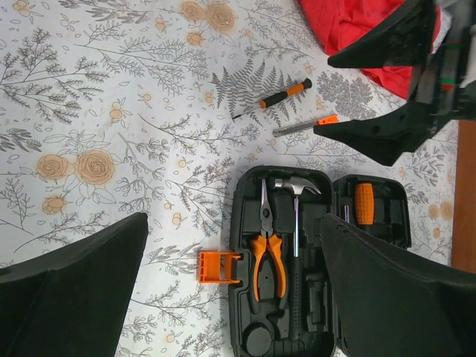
In an unaltered print of this photo, which half, right or left, should you tell a friend to check for the orange grip handle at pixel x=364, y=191? right
If the image were rotated by four quarter turns, would the orange grip handle sit on the left or right? right
